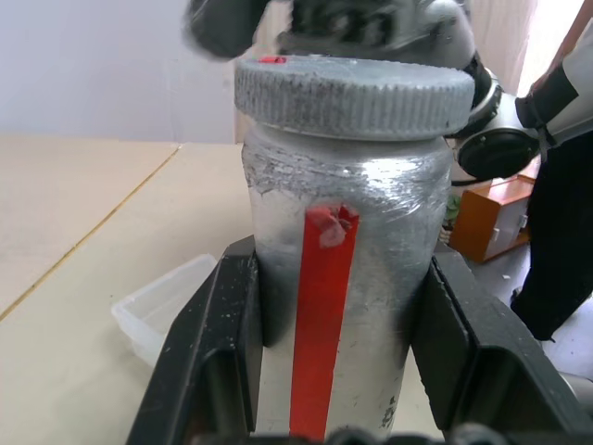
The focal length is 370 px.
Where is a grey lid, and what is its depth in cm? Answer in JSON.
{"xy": [352, 92], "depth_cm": 5.7}
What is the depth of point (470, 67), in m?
0.259
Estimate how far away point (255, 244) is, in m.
0.080
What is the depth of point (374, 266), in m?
0.068
